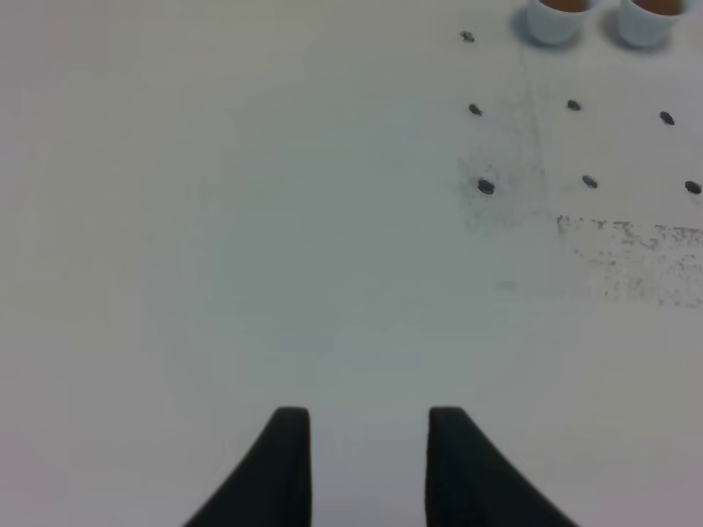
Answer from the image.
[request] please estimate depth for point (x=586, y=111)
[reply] 506mm
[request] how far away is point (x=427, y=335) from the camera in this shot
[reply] 392mm
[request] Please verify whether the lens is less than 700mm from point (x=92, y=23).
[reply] yep
